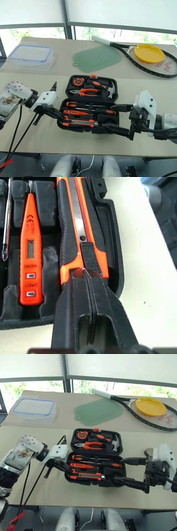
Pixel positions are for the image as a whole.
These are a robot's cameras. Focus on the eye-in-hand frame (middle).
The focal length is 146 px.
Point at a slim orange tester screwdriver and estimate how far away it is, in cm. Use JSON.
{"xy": [30, 252], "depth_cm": 12.0}
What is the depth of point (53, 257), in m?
0.122
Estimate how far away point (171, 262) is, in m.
0.161
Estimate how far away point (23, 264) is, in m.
0.116
